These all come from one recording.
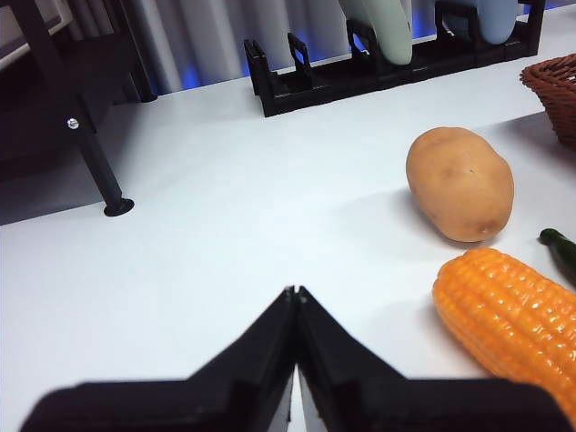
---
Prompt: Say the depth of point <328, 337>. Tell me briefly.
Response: Roughly 9.5 centimetres.

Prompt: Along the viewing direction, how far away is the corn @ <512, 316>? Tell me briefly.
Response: It's about 18.3 centimetres away.

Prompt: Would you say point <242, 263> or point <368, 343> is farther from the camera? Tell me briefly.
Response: Point <242, 263> is further.

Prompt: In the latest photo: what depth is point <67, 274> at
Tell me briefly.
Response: That's 34.3 centimetres.

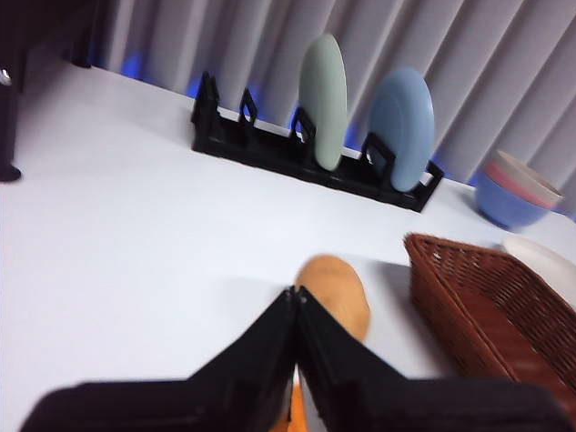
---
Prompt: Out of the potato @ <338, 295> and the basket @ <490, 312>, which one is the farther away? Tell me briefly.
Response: It's the basket.

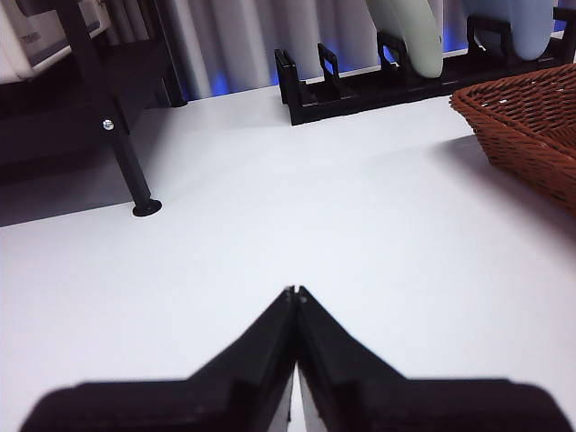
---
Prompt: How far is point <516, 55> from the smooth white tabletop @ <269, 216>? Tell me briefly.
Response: Somewhere around 43.0 centimetres.

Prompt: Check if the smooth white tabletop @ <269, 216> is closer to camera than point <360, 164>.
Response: Yes.

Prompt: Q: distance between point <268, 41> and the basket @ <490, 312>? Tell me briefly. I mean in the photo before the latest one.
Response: It comes to 55.4 centimetres.

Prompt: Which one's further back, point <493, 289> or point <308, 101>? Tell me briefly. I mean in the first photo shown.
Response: That would be point <308, 101>.

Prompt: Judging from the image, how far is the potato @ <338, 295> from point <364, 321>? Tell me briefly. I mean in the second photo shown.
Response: It's about 2.8 centimetres.

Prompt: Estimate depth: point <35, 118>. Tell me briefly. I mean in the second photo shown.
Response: 47.6 centimetres.

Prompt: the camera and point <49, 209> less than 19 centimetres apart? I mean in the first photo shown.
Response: No.

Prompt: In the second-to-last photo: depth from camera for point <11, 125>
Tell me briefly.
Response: Looks like 35.7 centimetres.

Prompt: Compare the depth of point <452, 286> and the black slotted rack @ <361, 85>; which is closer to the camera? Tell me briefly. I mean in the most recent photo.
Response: Point <452, 286> is nearer.

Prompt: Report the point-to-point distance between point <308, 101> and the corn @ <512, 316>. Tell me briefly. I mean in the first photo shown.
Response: Close to 43.6 centimetres.

